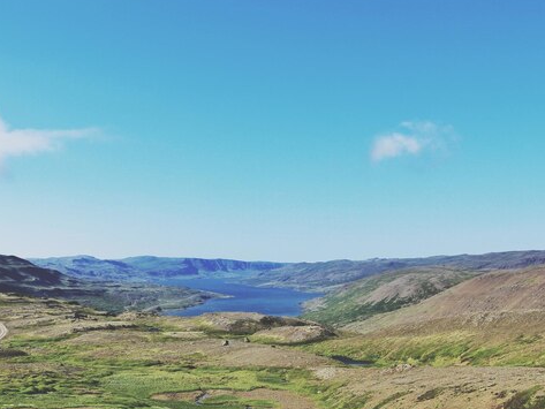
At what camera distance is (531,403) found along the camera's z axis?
76351 mm

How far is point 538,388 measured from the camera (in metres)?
80.5

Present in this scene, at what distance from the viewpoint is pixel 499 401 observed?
8007 centimetres

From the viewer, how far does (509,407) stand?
7759cm
